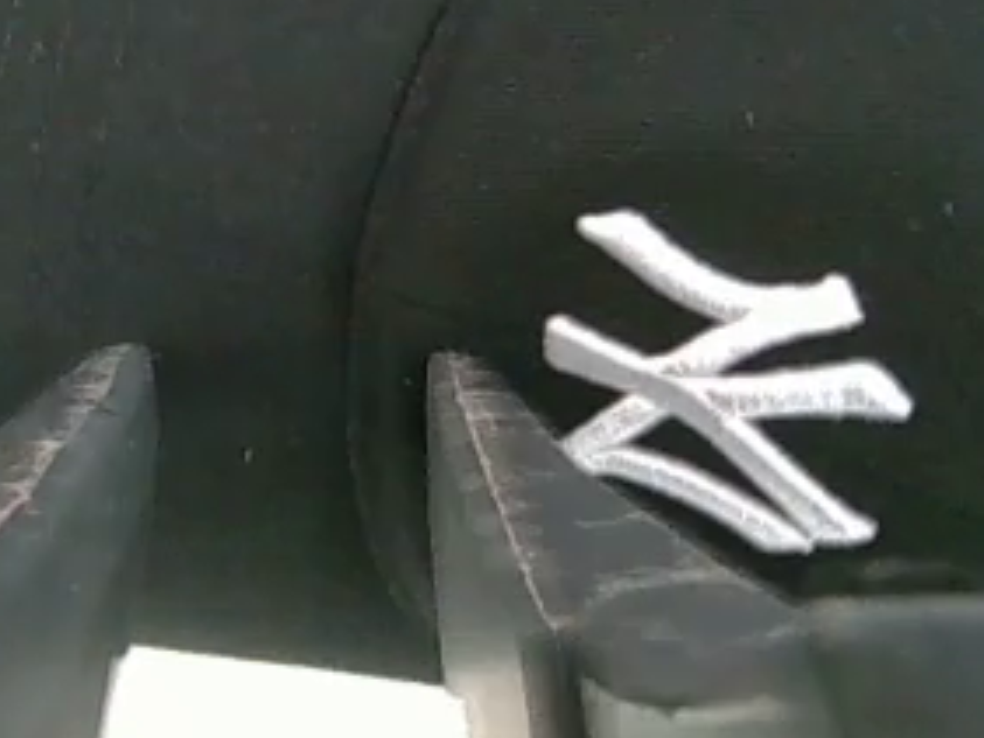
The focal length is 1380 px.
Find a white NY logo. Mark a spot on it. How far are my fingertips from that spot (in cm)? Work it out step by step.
Where the fingertips would meet: at (284, 384), depth: about 14.9 cm
White NY logo: at (730, 393), depth: about 13.0 cm
Forward = object depth - fingertip depth = 13.0 - 14.9 = -1.9 cm
Right of the fingertips: about 4.3 cm
Down from the fingertips: about -0.1 cm
Total distance = sqrt(forward^2 + right^2 + down^2) = sqrt((-1.9)^2 + 4.3^2 + (-0.1)^2) = 4.7 cm
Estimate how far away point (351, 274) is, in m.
0.151
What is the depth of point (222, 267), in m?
0.154
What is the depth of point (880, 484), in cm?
12.8
